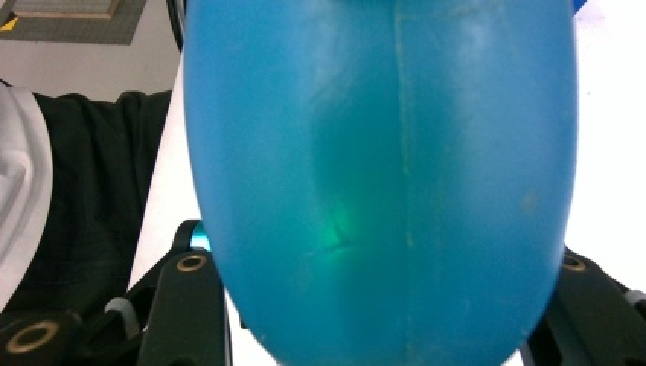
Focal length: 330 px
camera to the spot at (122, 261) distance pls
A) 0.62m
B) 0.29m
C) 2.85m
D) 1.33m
B

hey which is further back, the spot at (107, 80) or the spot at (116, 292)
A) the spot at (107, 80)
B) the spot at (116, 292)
A

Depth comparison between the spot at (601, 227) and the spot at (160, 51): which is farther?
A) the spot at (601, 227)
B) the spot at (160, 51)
B

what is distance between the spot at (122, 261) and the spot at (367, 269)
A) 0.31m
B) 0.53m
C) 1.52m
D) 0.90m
A

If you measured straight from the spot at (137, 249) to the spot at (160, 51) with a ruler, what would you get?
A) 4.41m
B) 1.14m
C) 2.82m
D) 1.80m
B

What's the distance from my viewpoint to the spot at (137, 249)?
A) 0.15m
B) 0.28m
B

